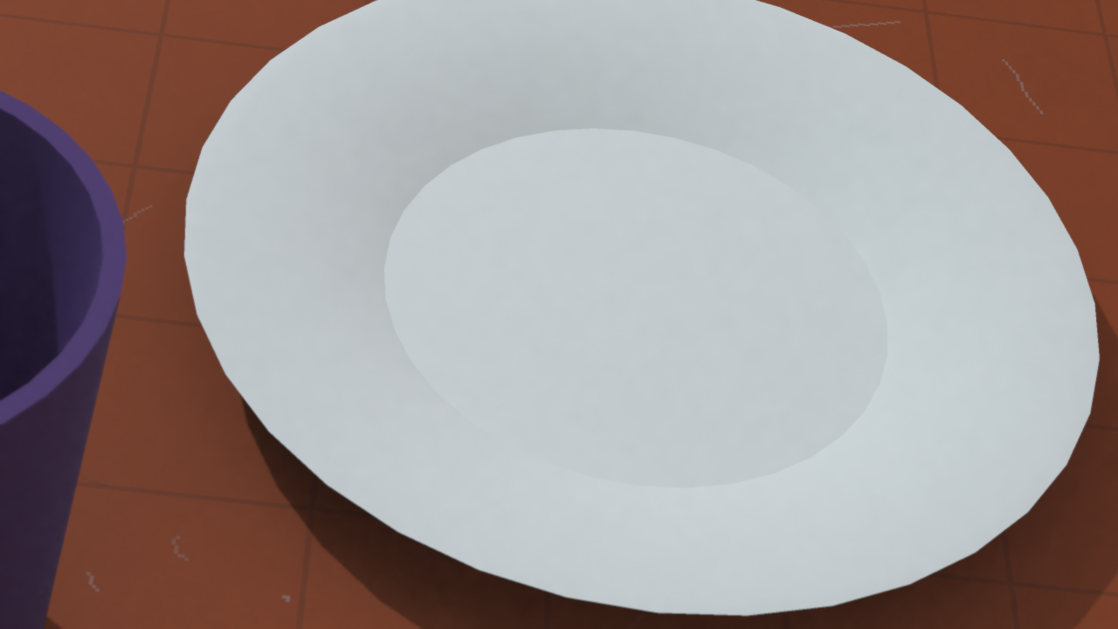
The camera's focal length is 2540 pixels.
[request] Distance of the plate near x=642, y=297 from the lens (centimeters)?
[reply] 45.7 cm
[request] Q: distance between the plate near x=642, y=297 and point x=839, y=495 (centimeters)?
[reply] 5.8 cm
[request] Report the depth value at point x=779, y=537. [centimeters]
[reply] 41.0 cm
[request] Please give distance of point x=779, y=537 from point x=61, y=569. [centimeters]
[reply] 11.4 cm
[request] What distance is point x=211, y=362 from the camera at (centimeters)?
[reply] 43.5 cm
